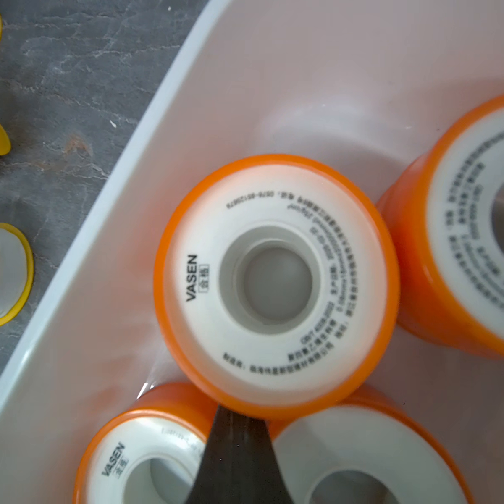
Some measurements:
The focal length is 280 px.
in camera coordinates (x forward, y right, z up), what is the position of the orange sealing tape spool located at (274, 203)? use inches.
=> [3.5, 0.5, 0.5]
